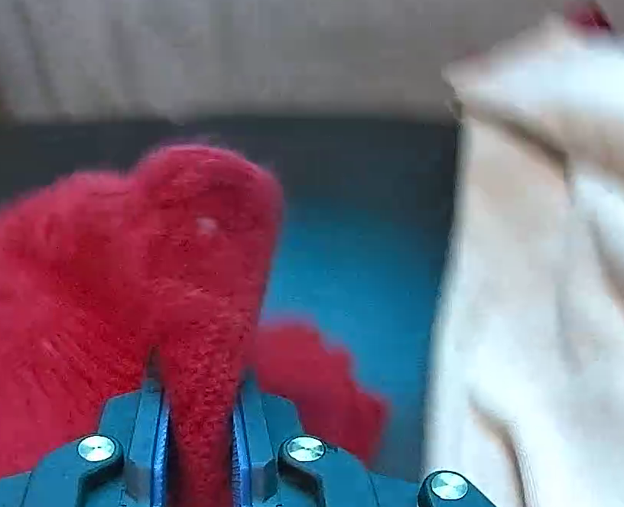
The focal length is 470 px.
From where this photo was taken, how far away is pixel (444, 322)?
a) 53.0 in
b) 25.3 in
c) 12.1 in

c) 12.1 in

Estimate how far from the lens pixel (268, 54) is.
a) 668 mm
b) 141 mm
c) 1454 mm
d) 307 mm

a) 668 mm

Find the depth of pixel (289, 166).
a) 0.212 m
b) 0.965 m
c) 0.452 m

c) 0.452 m

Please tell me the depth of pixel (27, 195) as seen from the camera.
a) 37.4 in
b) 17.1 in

b) 17.1 in

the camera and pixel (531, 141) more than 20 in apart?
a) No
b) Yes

a) No

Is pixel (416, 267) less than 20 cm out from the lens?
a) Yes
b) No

b) No

